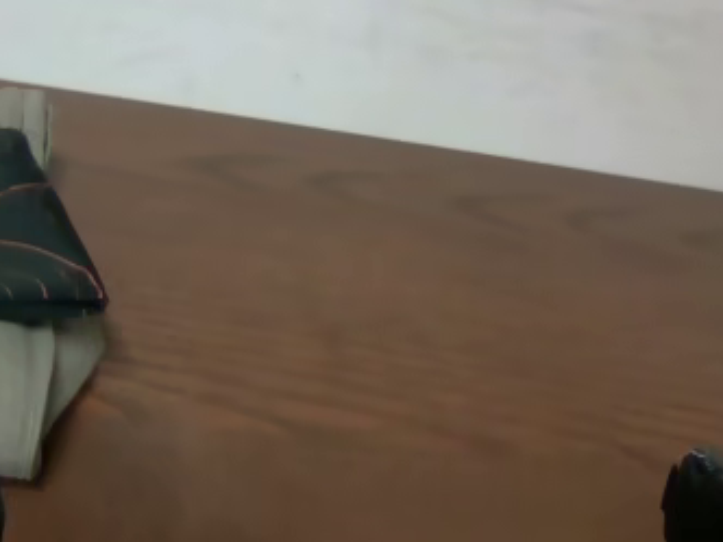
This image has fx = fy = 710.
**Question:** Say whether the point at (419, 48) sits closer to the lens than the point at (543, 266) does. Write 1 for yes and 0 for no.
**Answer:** 0

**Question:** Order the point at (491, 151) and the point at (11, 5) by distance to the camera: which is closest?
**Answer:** the point at (11, 5)

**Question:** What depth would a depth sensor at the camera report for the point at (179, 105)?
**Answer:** around 0.591 m

